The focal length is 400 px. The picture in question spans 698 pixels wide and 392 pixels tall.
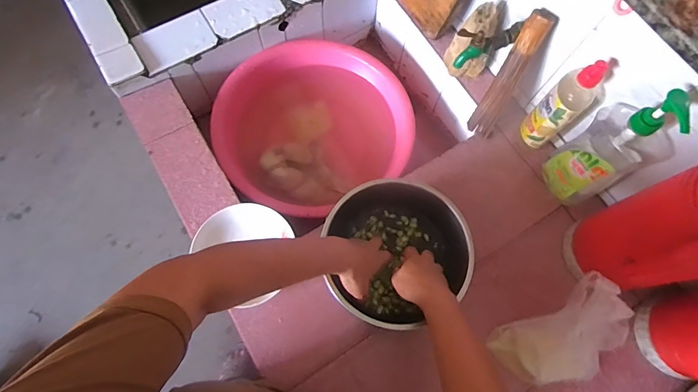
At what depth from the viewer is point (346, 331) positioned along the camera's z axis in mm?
651

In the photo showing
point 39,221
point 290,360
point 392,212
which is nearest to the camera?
point 290,360

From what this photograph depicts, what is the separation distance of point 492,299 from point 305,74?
0.625 metres

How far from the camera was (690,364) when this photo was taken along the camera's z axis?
564mm

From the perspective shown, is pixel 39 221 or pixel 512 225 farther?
pixel 39 221

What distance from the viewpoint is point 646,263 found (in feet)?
1.689

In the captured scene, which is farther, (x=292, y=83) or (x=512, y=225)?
(x=292, y=83)

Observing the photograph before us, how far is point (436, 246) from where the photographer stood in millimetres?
687

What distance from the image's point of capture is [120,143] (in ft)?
5.086

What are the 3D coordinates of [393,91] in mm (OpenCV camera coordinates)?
(96, -224, 850)

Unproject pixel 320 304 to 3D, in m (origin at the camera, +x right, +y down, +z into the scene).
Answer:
(-0.048, 0.179, 0.657)

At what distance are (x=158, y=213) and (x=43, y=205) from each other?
0.419 metres

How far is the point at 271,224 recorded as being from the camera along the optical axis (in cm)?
68.2

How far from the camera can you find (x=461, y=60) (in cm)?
66.8

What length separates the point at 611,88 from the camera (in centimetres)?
61.4

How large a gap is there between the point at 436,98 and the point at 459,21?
0.189 m

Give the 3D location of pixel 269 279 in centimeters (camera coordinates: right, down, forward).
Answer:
(-9.3, 9.8, 46.5)

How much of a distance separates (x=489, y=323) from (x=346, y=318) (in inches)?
9.46

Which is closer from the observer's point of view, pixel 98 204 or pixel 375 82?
pixel 375 82

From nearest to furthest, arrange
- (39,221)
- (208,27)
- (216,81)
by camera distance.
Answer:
(208,27)
(216,81)
(39,221)

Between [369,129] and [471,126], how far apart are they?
0.932ft

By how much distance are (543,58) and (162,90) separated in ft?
2.353

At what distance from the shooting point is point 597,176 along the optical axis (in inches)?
24.71
